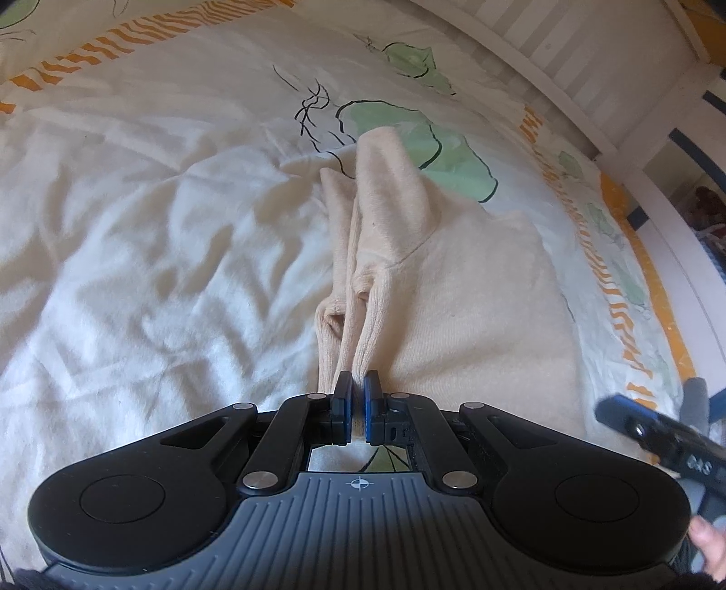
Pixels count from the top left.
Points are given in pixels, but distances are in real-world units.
The spot at pixel <460, 356> and the spot at pixel <149, 228> are 166 millimeters apart.
The depth of the spot at pixel <176, 259> is 144 millimeters.
The actual distance between the spot at pixel <176, 259> and the spot at pixel <424, 464> is close to 139 millimeters.
The depth of the spot at pixel <378, 72> is 502 millimeters.
Looking through the camera, the spot at pixel <215, 90> is about 244 millimeters away.
The spot at pixel <583, 202> lies at a distance from the spot at pixel <378, 72> of about 660 millimeters.
